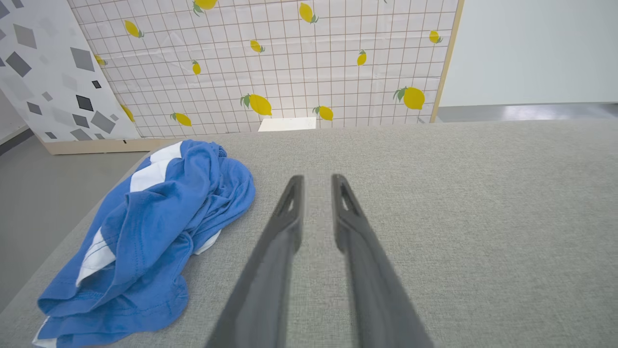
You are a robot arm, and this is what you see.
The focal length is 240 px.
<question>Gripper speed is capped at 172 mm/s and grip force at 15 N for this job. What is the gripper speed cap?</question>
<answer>The gripper speed is capped at 172 mm/s.</answer>
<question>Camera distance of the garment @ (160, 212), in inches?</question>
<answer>approx. 7.8 inches</answer>
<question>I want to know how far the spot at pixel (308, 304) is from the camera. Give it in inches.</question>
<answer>approx. 7.6 inches</answer>
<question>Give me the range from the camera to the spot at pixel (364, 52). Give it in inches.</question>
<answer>approx. 31.0 inches</answer>
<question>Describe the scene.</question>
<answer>A two-fingered gripper reaches over a grey, fabric-like surface. A crumpled blue and white cloth item lies on the left. Behind it stand panels, one with a grid and yellow lemons and another with grey and black diamond shapes.</answer>
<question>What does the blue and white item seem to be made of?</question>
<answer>Soft fabric</answer>
